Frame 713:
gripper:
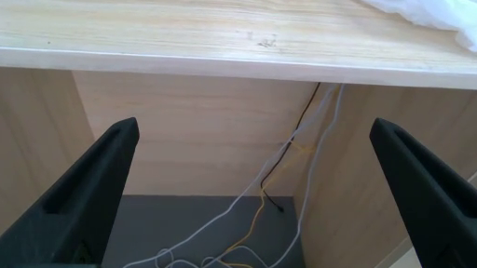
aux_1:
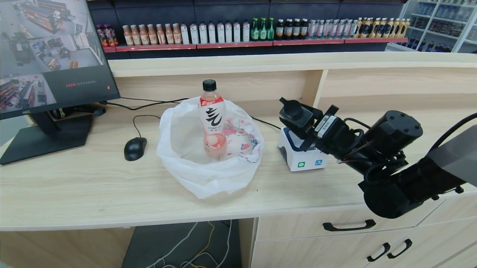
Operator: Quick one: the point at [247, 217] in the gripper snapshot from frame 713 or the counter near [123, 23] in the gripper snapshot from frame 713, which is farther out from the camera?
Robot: the point at [247, 217] in the gripper snapshot from frame 713
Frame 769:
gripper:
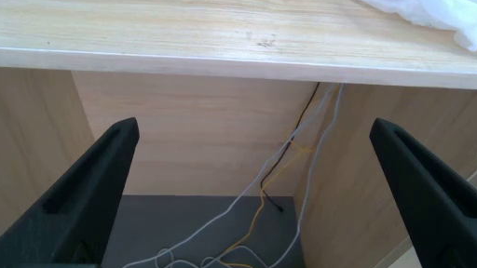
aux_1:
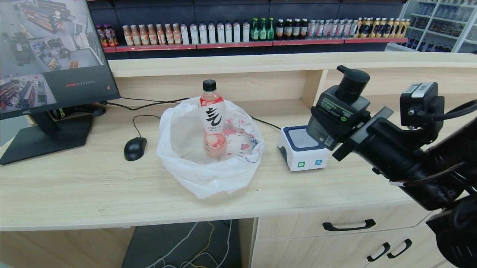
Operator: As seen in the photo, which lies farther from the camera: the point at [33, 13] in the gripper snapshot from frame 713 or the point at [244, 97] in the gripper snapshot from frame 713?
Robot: the point at [244, 97] in the gripper snapshot from frame 713
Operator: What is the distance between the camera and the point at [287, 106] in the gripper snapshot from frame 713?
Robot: 91.5 cm
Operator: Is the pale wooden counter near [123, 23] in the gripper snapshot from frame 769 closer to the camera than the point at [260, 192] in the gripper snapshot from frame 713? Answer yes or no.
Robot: yes
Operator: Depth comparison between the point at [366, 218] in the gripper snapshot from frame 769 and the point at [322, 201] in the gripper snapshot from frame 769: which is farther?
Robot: the point at [322, 201] in the gripper snapshot from frame 769
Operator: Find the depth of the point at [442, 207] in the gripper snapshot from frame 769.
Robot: 8.9 cm
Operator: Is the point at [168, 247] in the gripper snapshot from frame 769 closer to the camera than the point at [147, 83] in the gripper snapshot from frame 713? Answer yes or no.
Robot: no
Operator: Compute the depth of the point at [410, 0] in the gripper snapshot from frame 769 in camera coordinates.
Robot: 34.1 cm
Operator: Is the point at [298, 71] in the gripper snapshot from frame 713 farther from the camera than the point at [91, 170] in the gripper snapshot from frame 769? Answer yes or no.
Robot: yes
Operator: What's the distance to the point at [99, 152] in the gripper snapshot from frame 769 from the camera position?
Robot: 10.6 cm
